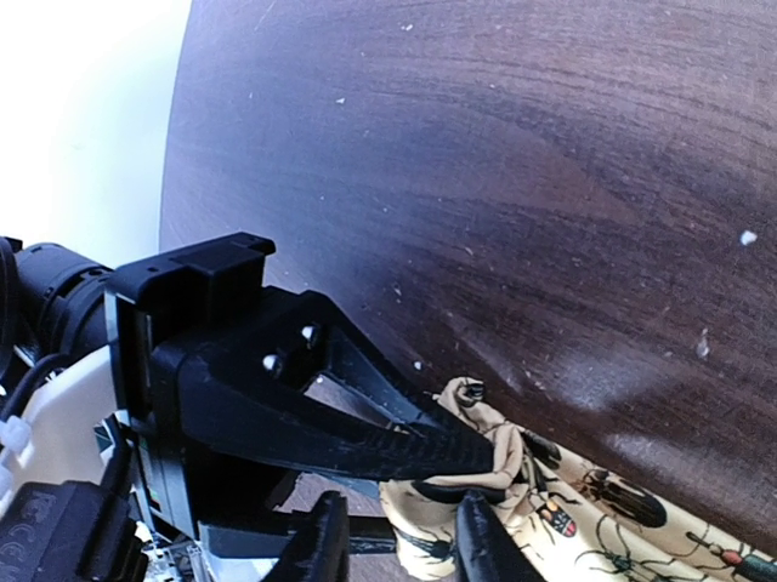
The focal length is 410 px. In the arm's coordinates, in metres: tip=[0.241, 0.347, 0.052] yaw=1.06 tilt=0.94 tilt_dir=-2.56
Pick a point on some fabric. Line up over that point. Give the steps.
Fabric: pixel (584, 524)
Spot straight below the gripper: (411, 504)
Gap right in the image ≈ 0.034 m
Gap up in the image ≈ -0.006 m
Image right, in the arm's axes = (cos(yaw), sin(yaw)) = (cos(1.06), sin(1.06)) = (0.489, 0.872)
Image up, in the arm's axes = (-sin(yaw), cos(yaw)) = (-0.872, 0.489)
Move = gap right * image right + gap up * image up = 0.034 * (0.489, 0.872) + (-0.006) * (-0.872, 0.489) = (0.022, 0.027) m
New position = tip + move = (0.241, 0.347) + (0.022, 0.027) = (0.263, 0.374) m
Distance to move = sqrt(0.022^2 + 0.027^2) = 0.035 m
Lined up already (within 0.02 m)? 0.035 >= 0.02, so no
